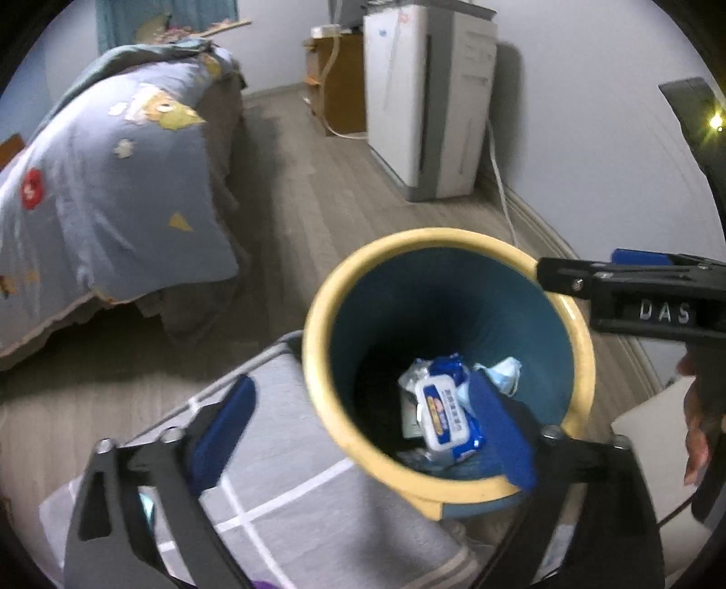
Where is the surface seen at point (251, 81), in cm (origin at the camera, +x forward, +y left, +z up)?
(189.9, 106.4, 208.2)

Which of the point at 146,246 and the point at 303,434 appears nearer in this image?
the point at 303,434

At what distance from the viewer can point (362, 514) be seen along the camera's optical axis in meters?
0.157

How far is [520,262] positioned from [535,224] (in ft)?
1.635

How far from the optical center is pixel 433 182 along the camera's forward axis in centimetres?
72.9

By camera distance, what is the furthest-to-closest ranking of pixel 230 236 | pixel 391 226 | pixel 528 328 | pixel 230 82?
pixel 230 82
pixel 391 226
pixel 230 236
pixel 528 328

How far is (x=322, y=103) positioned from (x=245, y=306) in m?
0.981

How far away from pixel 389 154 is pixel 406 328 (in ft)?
2.117

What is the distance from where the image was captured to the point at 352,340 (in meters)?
0.292

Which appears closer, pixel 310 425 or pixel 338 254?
pixel 310 425

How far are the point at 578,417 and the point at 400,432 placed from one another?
0.237 meters

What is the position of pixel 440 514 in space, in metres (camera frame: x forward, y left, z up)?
(0.135, -0.050, -0.139)

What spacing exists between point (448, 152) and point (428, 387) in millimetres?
622

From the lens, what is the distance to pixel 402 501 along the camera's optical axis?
0.529ft

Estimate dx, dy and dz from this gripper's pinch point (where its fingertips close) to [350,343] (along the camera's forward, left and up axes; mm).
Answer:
(157, 13, -11)

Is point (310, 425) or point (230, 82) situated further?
point (230, 82)

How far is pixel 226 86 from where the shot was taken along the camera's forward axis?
860mm

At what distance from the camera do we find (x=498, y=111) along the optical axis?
1.936ft

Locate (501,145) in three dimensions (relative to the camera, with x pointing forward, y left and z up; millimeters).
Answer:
(645, -400, 445)

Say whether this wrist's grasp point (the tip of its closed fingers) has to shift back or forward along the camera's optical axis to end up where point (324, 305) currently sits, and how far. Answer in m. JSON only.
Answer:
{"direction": "forward", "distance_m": 0.099}

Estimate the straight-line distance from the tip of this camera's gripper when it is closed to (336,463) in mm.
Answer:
103

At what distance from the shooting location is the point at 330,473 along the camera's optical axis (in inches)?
6.96

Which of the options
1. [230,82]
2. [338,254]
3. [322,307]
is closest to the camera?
[322,307]

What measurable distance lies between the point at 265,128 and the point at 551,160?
1440 mm

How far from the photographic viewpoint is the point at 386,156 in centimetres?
81.5

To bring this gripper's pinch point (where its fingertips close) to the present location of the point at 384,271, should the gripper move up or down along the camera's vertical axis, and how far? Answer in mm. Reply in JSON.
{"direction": "up", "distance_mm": 62}

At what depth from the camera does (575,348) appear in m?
0.203
